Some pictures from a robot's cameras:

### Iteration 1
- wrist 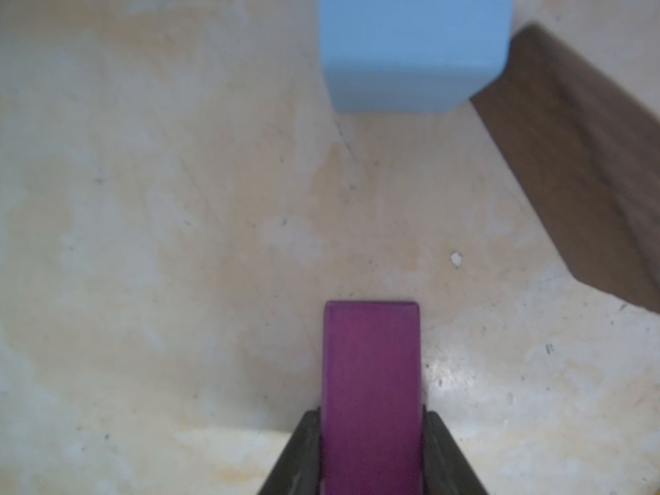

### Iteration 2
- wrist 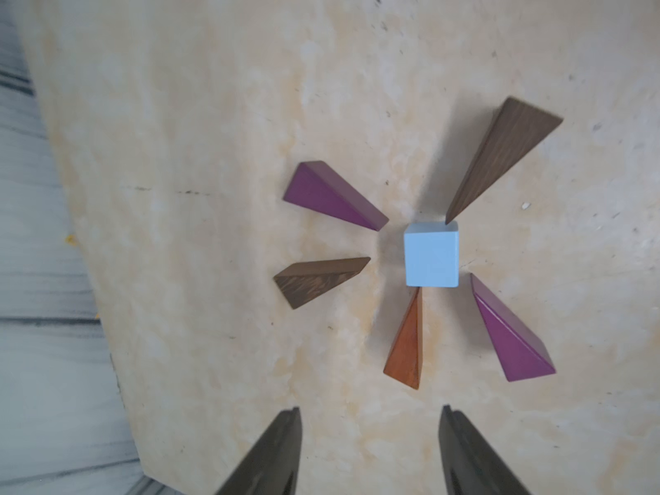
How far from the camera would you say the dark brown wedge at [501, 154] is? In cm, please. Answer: About 12.0 cm
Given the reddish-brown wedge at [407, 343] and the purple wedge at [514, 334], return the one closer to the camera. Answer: The purple wedge
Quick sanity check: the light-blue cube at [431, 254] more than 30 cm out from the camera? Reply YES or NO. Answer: NO
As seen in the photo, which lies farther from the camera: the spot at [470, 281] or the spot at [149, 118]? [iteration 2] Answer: The spot at [149, 118]
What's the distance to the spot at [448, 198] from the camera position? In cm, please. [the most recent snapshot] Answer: About 15.9 cm
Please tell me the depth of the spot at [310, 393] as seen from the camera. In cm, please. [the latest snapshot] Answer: About 24.7 cm
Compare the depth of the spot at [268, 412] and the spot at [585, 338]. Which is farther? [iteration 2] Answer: The spot at [268, 412]
